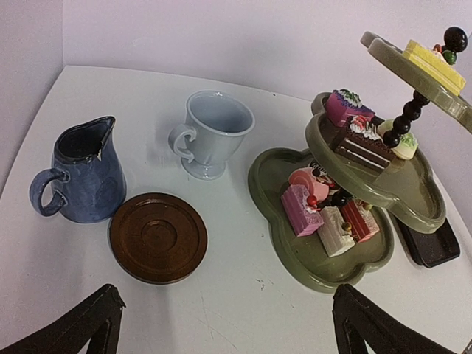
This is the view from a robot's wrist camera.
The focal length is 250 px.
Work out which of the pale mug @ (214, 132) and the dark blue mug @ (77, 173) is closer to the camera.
That would be the dark blue mug.
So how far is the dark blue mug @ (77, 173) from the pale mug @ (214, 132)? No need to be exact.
Around 15 cm, point to point.
